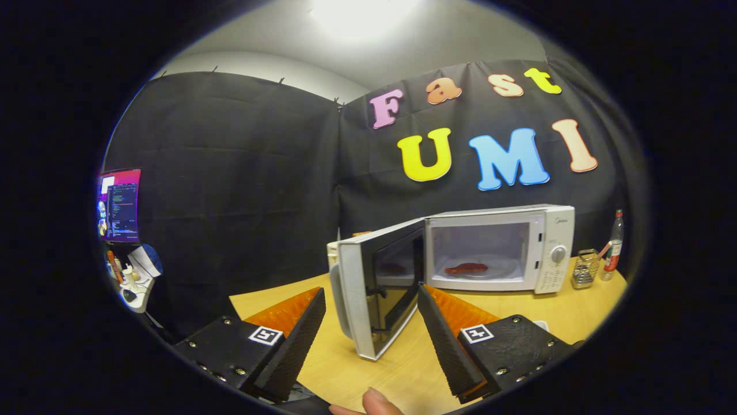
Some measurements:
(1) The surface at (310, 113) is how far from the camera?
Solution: 110.8 centimetres
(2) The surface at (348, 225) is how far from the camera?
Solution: 119.9 centimetres
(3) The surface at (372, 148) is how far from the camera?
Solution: 113.5 centimetres
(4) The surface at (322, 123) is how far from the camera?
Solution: 118.9 centimetres
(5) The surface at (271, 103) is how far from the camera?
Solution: 86.4 centimetres
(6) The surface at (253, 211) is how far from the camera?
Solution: 83.6 centimetres
